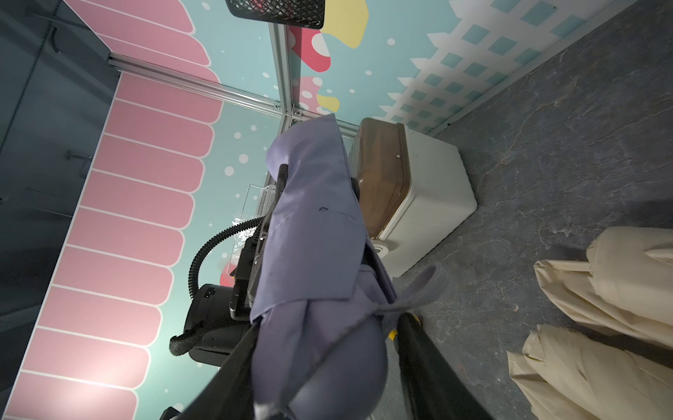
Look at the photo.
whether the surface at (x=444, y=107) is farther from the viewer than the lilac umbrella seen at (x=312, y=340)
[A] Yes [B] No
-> A
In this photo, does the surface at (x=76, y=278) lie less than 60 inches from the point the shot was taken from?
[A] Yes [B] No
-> A
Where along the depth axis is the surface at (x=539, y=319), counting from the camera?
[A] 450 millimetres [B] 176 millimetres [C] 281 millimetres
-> C
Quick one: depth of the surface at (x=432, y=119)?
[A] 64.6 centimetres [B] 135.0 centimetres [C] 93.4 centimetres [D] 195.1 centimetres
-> A
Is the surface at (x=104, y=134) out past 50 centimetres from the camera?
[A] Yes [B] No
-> A
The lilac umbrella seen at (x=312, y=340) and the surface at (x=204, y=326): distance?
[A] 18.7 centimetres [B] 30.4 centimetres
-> A
